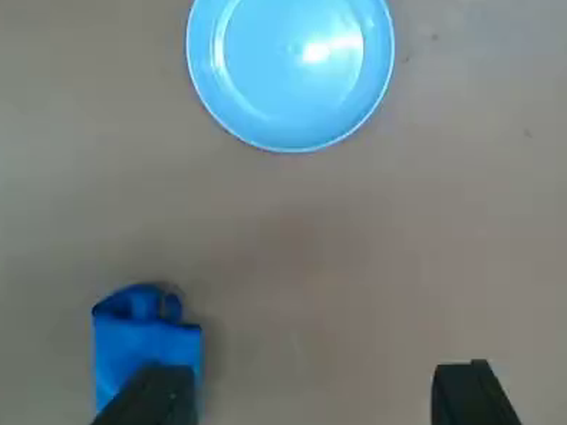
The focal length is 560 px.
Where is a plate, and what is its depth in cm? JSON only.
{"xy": [289, 43], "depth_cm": 54.3}
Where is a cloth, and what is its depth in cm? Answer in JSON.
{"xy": [141, 341], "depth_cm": 56.5}
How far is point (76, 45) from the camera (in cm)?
54.8
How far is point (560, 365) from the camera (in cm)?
61.9
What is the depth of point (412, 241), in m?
0.59
